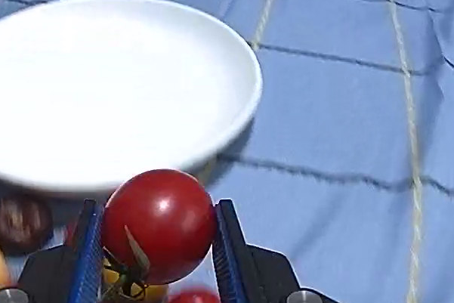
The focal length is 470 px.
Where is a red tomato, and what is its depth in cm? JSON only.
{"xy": [161, 226], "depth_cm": 10.8}
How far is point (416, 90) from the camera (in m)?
0.393
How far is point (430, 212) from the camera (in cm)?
27.8
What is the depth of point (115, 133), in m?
0.345
